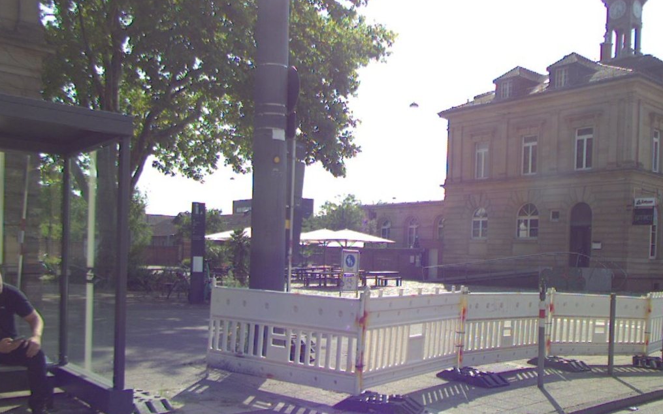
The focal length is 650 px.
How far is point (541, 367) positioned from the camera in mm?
8738

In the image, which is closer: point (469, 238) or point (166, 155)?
point (166, 155)

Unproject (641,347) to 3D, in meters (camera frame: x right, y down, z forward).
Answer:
(5.03, 2.19, 10.21)

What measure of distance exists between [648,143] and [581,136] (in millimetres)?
3308

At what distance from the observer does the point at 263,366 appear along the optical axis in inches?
276

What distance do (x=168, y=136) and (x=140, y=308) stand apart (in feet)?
47.9

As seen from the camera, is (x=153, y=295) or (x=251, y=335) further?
(x=153, y=295)

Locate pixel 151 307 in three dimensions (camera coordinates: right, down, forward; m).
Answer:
(-4.33, 2.33, 15.61)

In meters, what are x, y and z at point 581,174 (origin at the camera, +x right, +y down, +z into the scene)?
(12.98, -1.62, 33.63)

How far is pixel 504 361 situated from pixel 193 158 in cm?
2798

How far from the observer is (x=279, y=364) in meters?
8.07

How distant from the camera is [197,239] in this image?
18.0m

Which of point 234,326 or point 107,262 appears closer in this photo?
point 234,326

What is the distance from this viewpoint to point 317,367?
26.5ft

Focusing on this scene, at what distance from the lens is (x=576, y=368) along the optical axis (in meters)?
8.77

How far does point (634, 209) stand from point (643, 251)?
7.33 ft

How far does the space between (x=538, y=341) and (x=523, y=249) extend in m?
28.0

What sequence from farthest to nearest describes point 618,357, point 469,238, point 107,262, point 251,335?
point 469,238, point 107,262, point 618,357, point 251,335

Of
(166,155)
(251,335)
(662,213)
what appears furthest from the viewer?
(662,213)

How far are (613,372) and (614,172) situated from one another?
2679cm

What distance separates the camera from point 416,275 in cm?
4286

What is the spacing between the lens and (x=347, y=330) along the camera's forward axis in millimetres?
6440

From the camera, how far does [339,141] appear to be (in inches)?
901
